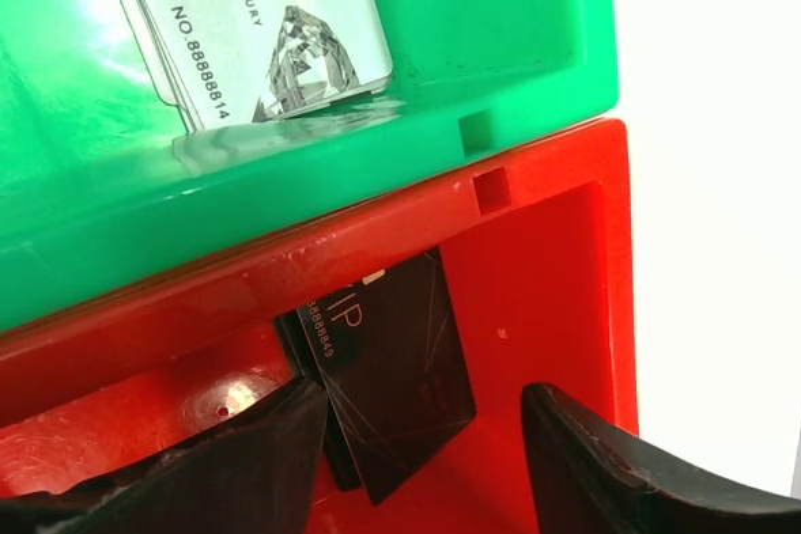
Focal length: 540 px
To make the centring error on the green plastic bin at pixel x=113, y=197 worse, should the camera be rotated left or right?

right

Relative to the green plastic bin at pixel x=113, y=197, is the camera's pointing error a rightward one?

yes

